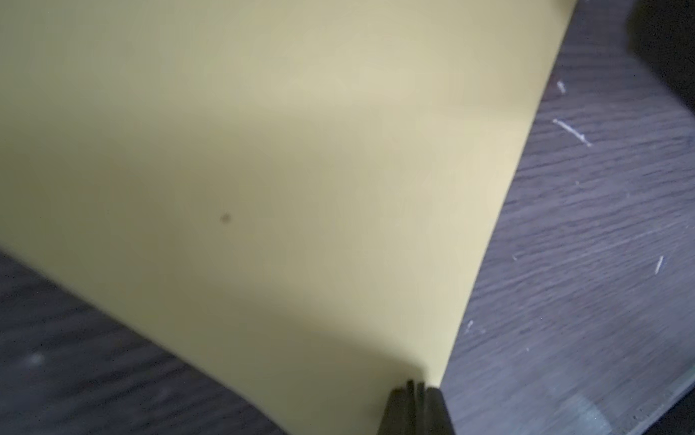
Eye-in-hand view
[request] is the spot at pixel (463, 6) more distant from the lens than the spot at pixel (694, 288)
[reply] No
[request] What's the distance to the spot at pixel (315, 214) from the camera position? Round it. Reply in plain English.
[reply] Roughly 7 cm from the viewpoint.
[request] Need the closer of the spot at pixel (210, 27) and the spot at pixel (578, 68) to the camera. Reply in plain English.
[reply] That would be the spot at pixel (210, 27).
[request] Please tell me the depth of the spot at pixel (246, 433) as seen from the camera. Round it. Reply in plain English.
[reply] The spot at pixel (246, 433) sits about 8 cm away.
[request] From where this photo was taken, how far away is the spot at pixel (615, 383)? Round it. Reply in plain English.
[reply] The spot at pixel (615, 383) sits about 15 cm away.
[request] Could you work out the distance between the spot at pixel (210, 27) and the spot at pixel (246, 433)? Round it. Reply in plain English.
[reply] My estimate is 8 cm.
